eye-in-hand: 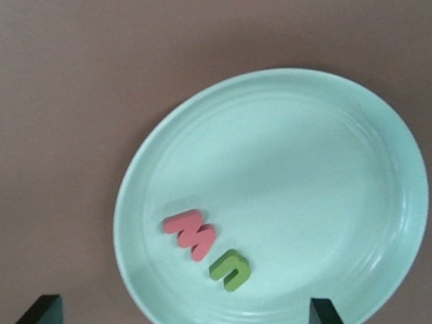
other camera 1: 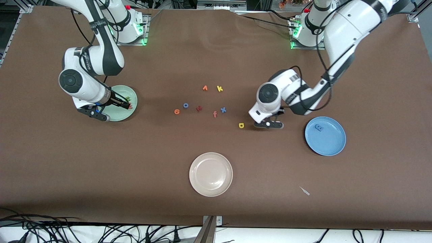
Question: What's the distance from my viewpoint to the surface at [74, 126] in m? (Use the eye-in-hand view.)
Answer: 0.25 m

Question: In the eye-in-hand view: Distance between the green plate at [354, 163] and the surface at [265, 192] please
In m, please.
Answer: 0.06 m

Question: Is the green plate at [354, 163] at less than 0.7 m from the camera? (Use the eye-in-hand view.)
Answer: yes

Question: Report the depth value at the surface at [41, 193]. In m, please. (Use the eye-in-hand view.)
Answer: 0.26 m

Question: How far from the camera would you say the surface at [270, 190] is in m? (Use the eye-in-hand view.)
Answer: 0.27 m

